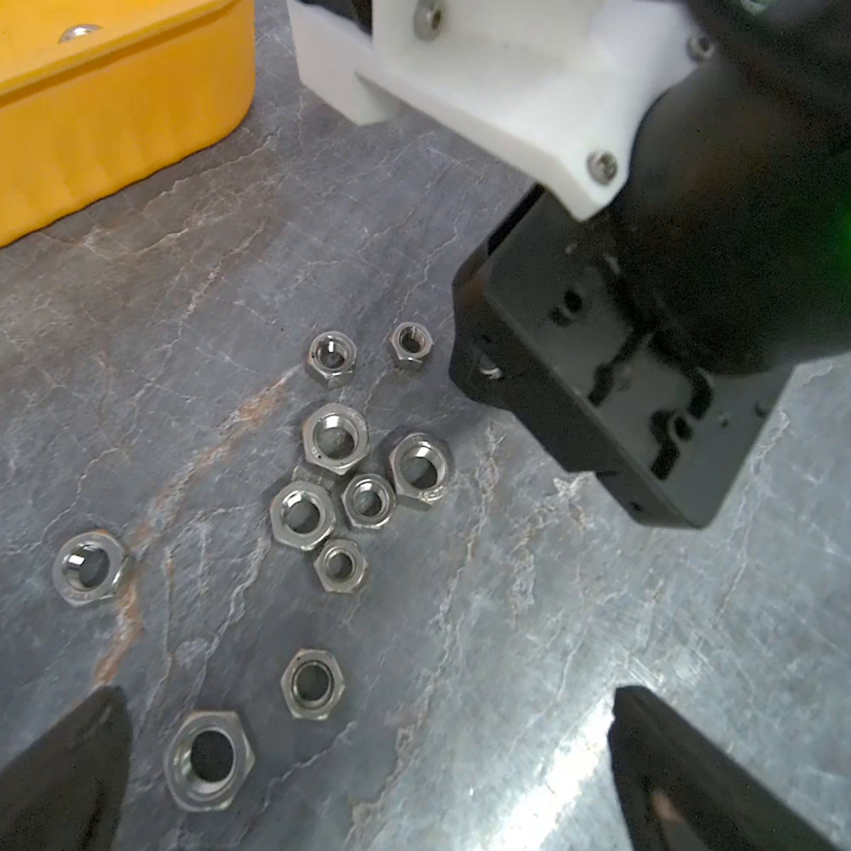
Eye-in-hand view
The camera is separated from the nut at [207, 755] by 6.0 in.
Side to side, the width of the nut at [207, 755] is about 1.0 in.
